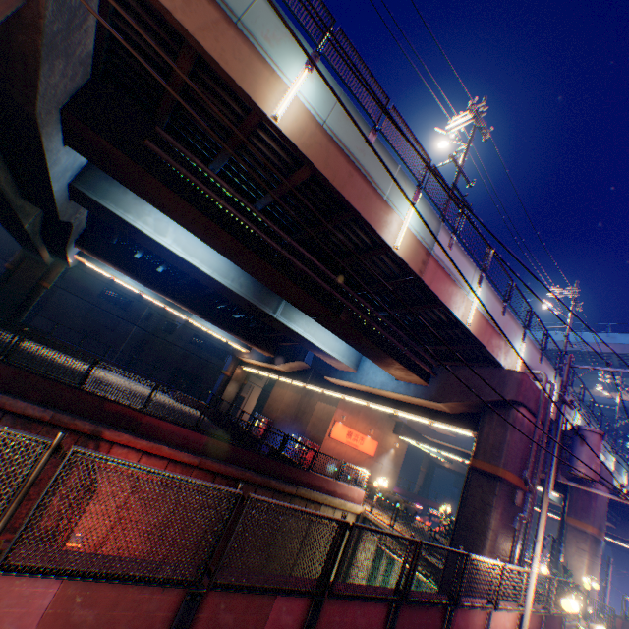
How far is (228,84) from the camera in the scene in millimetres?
7055

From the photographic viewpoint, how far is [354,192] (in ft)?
29.6

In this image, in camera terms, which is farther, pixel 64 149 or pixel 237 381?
pixel 237 381

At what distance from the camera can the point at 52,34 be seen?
5.77 m

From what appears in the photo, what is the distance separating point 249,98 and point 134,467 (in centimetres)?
759

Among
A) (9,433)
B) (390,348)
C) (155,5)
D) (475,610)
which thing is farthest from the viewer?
(390,348)

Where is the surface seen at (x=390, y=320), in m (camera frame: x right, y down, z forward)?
(3.65, 0.31, 15.09)

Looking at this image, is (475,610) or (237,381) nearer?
(475,610)

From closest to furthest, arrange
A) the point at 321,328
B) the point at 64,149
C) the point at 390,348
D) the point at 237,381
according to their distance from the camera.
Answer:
1. the point at 64,149
2. the point at 390,348
3. the point at 321,328
4. the point at 237,381

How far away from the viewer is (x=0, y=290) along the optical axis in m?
26.4

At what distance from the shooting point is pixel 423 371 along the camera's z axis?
16547 millimetres

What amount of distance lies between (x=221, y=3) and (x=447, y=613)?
582 inches

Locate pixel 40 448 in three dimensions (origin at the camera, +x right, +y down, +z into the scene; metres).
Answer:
(-2.74, 1.34, 3.15)

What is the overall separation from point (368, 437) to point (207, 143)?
30.2 metres

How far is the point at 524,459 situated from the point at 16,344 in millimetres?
20765

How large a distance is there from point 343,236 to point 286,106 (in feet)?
14.3

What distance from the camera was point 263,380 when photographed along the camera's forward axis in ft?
173

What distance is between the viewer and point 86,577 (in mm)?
3320

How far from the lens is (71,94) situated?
25.7ft

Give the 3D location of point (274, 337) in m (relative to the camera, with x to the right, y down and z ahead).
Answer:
(-3.81, 2.21, 30.14)

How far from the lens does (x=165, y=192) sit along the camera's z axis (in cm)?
961

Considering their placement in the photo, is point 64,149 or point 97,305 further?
point 97,305

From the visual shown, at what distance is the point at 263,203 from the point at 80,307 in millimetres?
38812
